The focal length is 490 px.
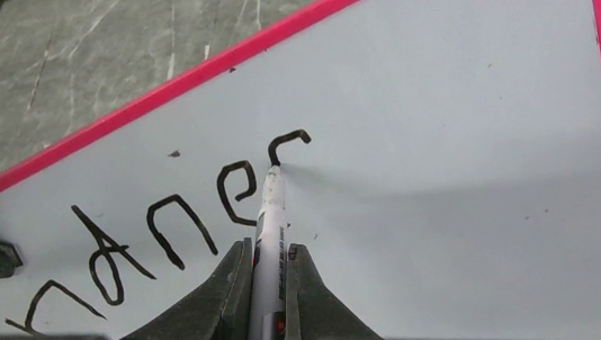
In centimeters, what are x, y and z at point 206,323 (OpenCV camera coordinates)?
(-1.6, 2.7, 8.4)

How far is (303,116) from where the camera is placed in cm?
18.0

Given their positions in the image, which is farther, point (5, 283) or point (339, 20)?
point (5, 283)

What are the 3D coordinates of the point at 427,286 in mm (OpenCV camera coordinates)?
(57, 53, 220)

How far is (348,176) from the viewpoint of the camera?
0.190 metres

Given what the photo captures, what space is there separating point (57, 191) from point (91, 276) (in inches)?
1.71

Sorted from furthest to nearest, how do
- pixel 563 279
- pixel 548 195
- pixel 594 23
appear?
pixel 563 279 → pixel 548 195 → pixel 594 23

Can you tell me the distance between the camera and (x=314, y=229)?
0.662ft

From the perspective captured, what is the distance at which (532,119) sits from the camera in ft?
0.593

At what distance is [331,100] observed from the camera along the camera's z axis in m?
0.177

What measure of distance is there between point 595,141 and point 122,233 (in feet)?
0.624

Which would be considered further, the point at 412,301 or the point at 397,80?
the point at 412,301

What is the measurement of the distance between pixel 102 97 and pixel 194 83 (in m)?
0.391

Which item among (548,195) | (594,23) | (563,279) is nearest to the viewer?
(594,23)

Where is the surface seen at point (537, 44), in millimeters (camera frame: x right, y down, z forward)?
(80, -42, 167)

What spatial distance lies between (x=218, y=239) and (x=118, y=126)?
0.061 meters

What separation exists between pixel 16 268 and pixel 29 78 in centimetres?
43.7

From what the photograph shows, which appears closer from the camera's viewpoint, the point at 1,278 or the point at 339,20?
the point at 339,20

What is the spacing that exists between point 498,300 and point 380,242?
68 mm

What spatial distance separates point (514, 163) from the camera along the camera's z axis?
0.190 m

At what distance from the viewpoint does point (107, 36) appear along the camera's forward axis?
21.62 inches

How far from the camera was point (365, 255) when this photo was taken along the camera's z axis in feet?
0.689

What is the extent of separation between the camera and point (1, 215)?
19.3cm
